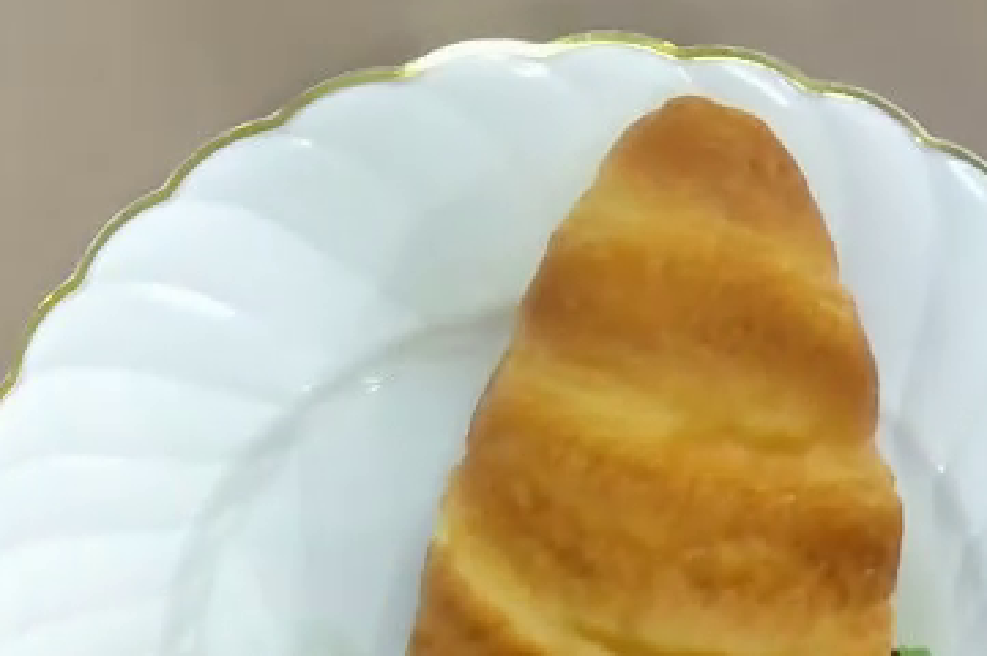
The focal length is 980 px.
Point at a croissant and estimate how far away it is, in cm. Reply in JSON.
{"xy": [652, 640], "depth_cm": 10.8}
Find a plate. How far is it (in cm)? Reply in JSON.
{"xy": [222, 435], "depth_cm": 14.8}
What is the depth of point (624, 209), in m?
0.118
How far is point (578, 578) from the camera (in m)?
0.110
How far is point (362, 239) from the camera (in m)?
0.141
